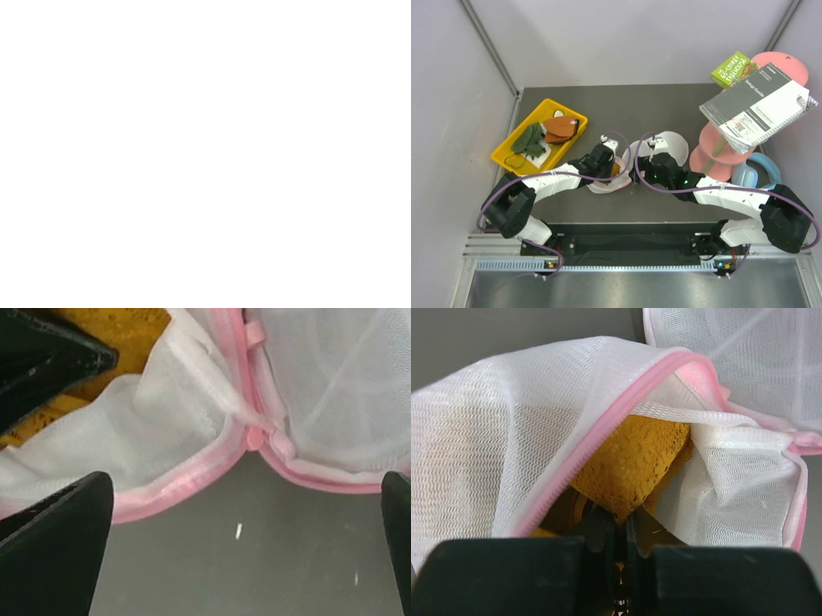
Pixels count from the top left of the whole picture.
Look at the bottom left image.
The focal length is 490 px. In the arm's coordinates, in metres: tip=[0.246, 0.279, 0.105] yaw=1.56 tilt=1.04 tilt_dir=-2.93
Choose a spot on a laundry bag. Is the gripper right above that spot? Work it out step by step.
Laundry bag: pixel (158, 424)
Going straight down, the gripper lands at: (295, 482)
Error right in the image ≈ -0.051 m
Error up in the image ≈ 0.022 m
Image right, in the arm's axes = (cos(yaw), sin(yaw)) = (cos(1.56), sin(1.56)) = (0.011, 1.000)
Image up, in the arm's axes = (-sin(yaw), cos(yaw)) = (-1.000, 0.011)
Move = error right × image right + error up × image up = -0.051 × (0.011, 1.000) + 0.022 × (-1.000, 0.011) = (-0.023, -0.051) m
New position = tip + move = (0.246, 0.279) + (-0.023, -0.051) = (0.223, 0.228) m
Distance to move = √((-0.023)² + (-0.051)²) = 0.056 m
Lined up (within 0.02 m)? 0.056 ≥ 0.02, so no
